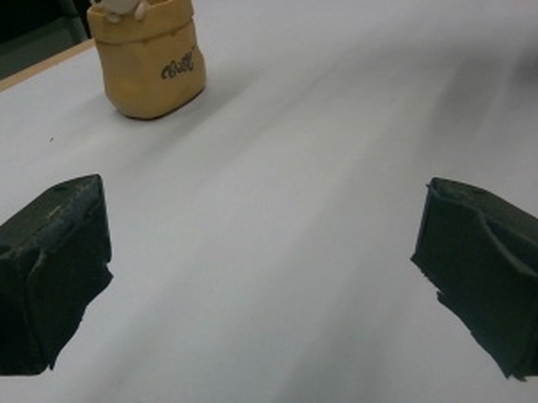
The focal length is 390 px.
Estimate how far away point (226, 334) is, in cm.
16.0
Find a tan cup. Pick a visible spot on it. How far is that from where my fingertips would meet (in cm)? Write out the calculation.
Where the fingertips would meet: pixel (255, 196), depth ≈ 10.8 cm
Tan cup: pixel (148, 48), depth ≈ 27.1 cm
Ahead = object depth − fingertip depth = 27.1 − 10.8 = 16.3 cm
Right of the fingertips ≈ -6.8 cm
Down from the fingertips ≈ -11.2 cm
Distance = √(ahead² + right² + down²) = √(16.3² + (-6.8)² + (-11.2)²) = 20.9 cm
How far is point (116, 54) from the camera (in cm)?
27.4
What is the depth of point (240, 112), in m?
0.296
